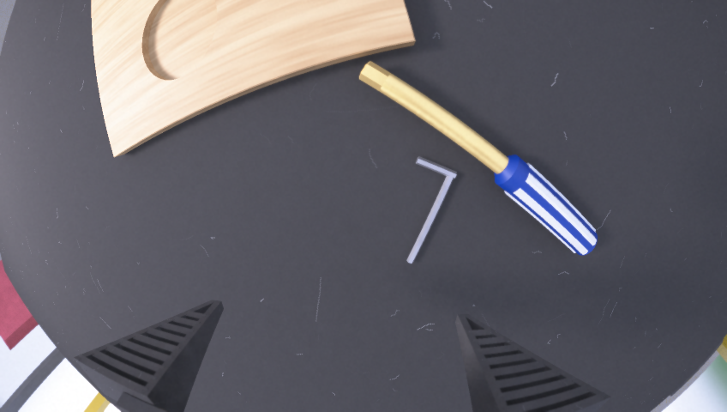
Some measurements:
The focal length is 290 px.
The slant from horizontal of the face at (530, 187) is 8°.
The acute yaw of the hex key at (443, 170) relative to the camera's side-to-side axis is 70°.
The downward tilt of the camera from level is 69°.
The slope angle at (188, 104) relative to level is 0°.
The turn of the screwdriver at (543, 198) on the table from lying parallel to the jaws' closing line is 30°.
